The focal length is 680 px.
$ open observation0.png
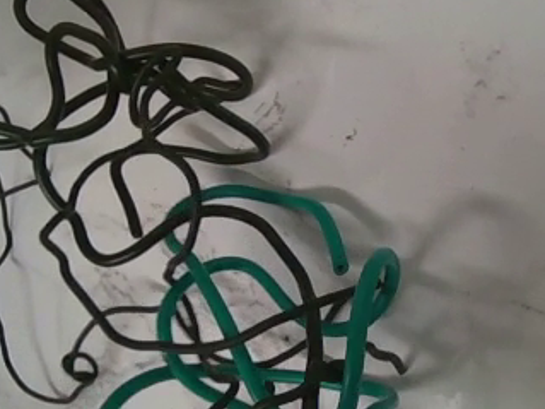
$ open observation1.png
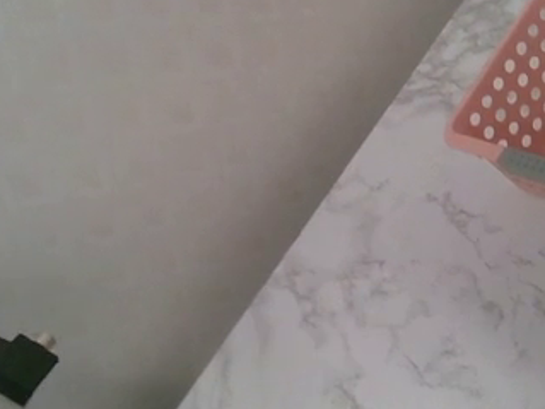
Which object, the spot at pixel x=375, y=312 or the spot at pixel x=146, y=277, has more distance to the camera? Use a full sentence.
When the spot at pixel x=375, y=312 and the spot at pixel x=146, y=277 are compared by camera distance, the farther is the spot at pixel x=146, y=277.

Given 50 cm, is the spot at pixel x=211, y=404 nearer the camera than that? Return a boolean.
false

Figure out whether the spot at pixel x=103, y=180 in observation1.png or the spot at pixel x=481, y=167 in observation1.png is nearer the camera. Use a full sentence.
Of the spot at pixel x=481, y=167 in observation1.png and the spot at pixel x=103, y=180 in observation1.png, the lower depth value goes to the spot at pixel x=481, y=167 in observation1.png.

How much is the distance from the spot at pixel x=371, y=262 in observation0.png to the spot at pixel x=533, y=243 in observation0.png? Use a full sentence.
From the spot at pixel x=371, y=262 in observation0.png to the spot at pixel x=533, y=243 in observation0.png it is 3.1 cm.

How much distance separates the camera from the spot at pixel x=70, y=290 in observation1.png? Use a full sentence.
The spot at pixel x=70, y=290 in observation1.png sits 67.4 cm from the camera.

